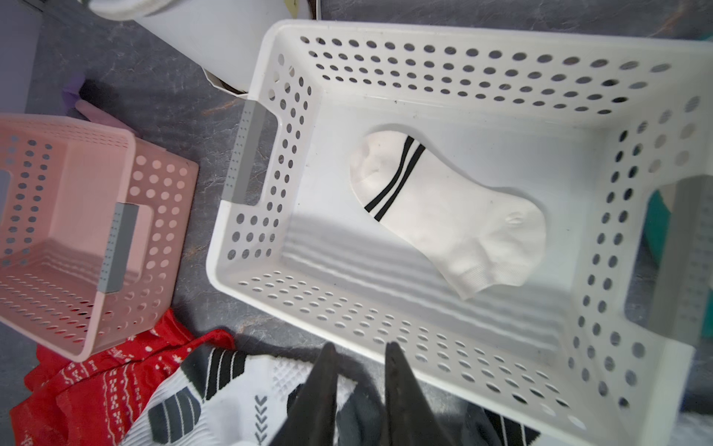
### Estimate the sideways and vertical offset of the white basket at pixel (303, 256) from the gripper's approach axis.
Left by 6.0 cm and down by 6.5 cm.

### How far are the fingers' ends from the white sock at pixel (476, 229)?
16.4 cm.

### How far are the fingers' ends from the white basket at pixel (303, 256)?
18.0 cm.

